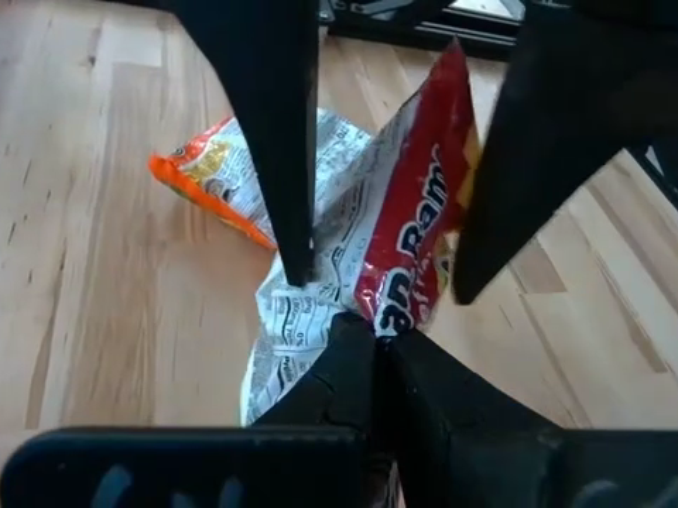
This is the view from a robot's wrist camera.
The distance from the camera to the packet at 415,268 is 101 mm.
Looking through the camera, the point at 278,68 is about 82 mm away.
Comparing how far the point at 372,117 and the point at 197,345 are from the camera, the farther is the point at 372,117.
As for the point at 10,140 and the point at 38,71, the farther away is the point at 38,71.
